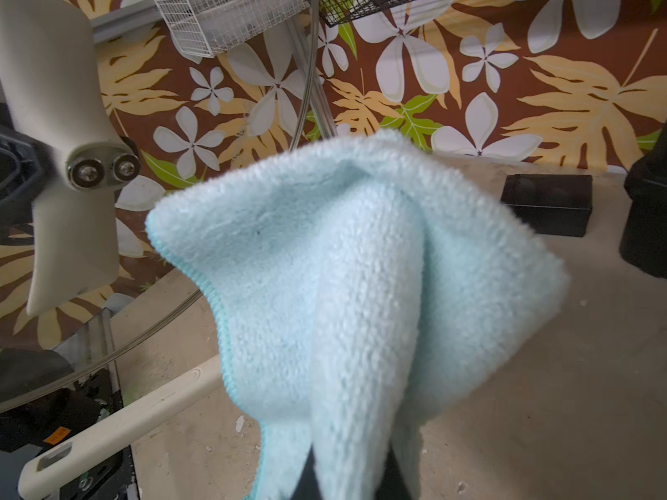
Can you tell how far pixel (84,203) is from the camera?
(a) 17.3 centimeters (b) 61.3 centimeters (c) 26.4 centimeters (d) 40.2 centimeters
Answer: (a) 17.3 centimeters
how about pixel (314,213), is it farther than 5 centimeters from the camera
(a) Yes (b) No
Answer: (a) Yes
Which is nearer in depth, pixel (620,131) or pixel (91,249)?
(a) pixel (620,131) (b) pixel (91,249)
Answer: (b) pixel (91,249)
